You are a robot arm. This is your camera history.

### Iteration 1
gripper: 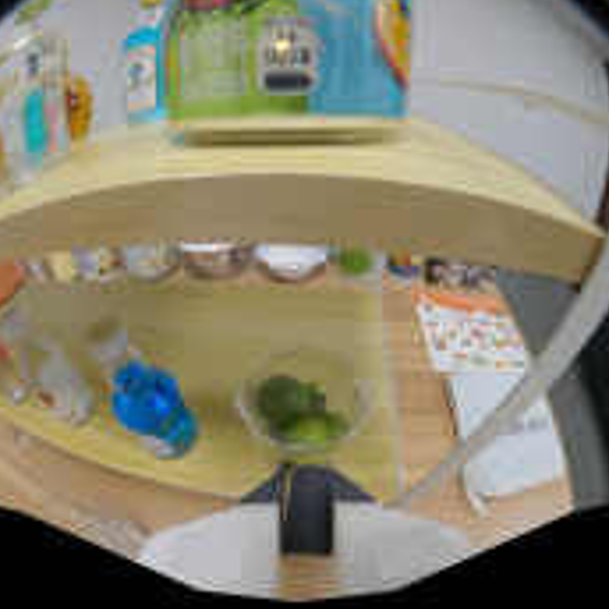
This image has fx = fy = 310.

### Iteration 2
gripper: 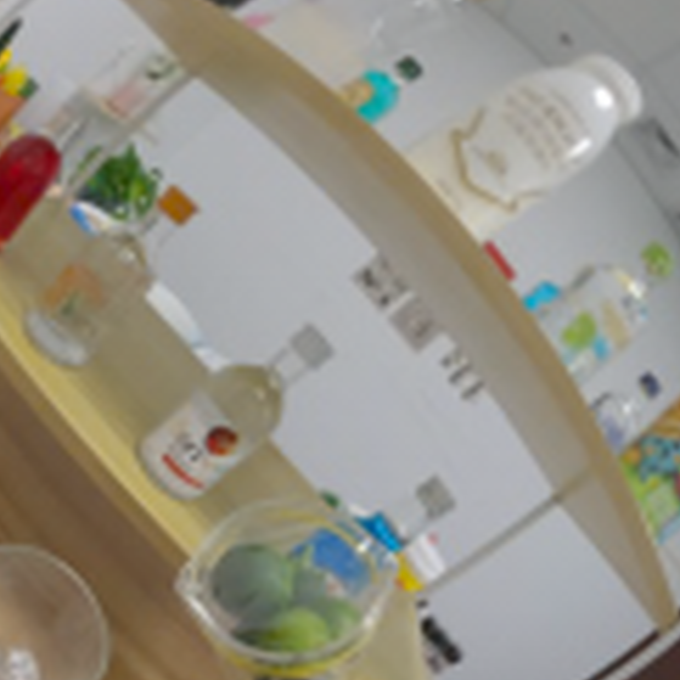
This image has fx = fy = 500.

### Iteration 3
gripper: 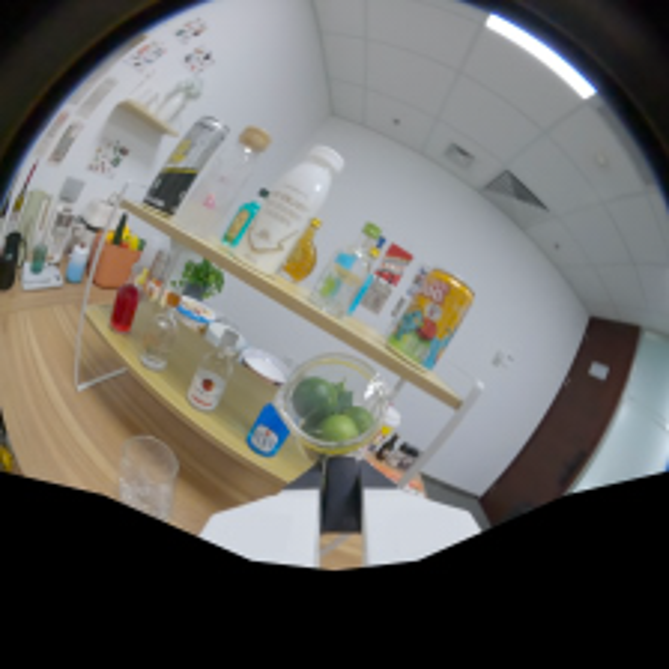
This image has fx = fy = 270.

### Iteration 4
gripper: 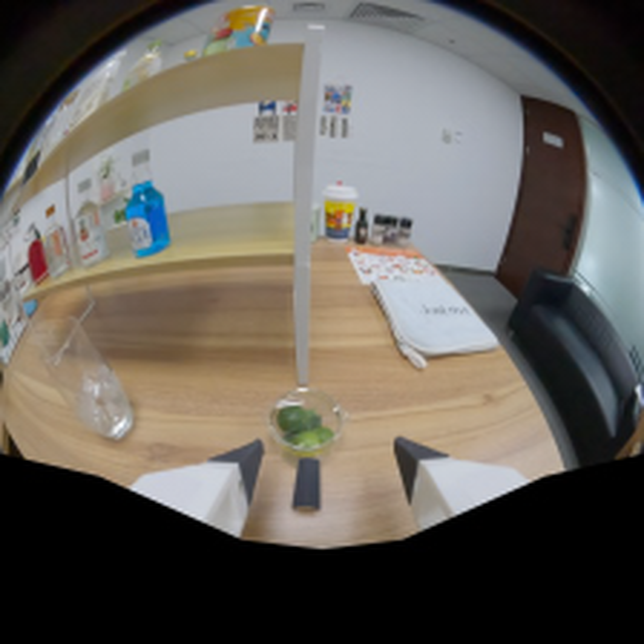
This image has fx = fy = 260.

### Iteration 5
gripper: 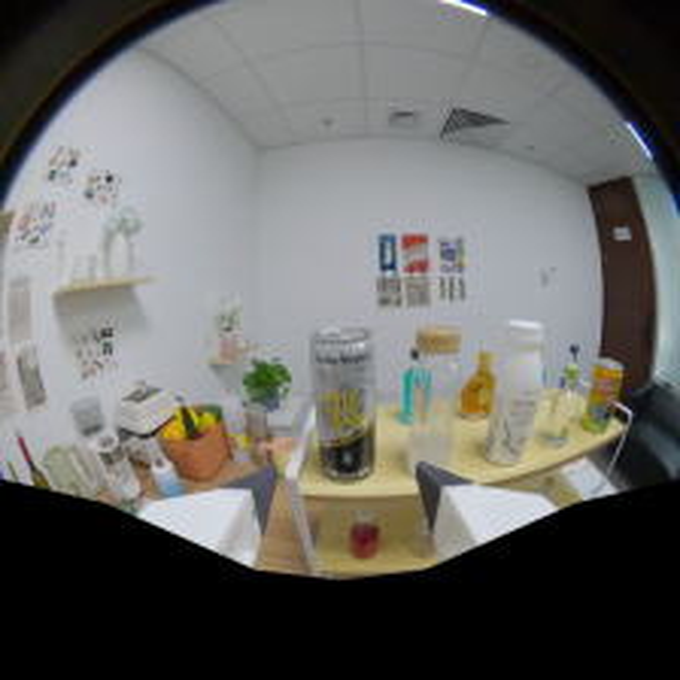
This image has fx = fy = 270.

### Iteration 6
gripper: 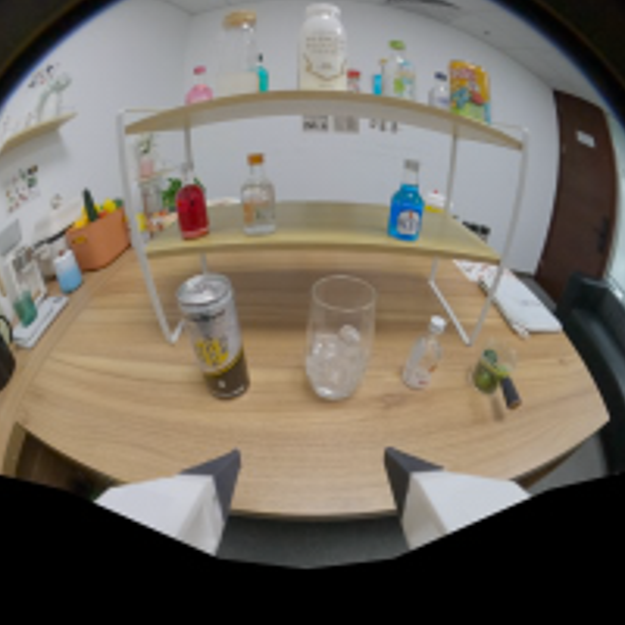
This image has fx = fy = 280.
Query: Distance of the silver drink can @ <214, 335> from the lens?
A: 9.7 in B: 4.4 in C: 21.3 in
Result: A
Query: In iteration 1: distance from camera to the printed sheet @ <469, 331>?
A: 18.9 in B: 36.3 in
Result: A
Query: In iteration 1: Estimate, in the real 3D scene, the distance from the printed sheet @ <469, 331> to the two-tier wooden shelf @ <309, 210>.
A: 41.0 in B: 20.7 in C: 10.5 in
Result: B
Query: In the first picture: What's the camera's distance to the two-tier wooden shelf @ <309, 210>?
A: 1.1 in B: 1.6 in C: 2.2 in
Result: B
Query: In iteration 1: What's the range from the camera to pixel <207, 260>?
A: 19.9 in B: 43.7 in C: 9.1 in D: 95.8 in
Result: A
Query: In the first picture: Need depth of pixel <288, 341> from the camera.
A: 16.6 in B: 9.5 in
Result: B
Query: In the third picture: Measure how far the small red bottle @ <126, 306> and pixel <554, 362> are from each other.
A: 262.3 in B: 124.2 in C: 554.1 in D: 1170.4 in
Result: B
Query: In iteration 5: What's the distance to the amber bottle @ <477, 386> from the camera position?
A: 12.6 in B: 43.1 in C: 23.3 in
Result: A
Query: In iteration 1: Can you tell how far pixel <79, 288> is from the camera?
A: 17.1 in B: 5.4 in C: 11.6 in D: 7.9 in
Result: C
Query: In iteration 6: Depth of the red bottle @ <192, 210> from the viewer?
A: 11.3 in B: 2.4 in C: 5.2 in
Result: A
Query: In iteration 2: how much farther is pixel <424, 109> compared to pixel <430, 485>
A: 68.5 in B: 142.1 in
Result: A
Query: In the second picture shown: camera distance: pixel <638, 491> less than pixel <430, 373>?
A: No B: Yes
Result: B
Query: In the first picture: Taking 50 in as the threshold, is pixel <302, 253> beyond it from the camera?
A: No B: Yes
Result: A
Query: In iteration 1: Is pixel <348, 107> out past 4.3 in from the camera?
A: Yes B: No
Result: B
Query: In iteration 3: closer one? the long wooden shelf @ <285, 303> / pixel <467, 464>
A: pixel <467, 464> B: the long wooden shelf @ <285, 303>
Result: B
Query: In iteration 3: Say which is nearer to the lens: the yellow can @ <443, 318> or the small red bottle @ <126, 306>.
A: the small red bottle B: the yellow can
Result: B
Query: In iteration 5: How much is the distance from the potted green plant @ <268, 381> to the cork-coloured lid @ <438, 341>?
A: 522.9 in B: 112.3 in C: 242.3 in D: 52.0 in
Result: D
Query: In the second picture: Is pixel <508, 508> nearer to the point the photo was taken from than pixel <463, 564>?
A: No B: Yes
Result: A
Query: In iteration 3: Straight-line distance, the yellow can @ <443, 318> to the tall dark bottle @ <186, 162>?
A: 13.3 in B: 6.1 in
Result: A
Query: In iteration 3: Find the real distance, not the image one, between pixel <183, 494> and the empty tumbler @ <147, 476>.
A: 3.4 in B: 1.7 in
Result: A
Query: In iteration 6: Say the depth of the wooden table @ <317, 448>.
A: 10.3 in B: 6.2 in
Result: A
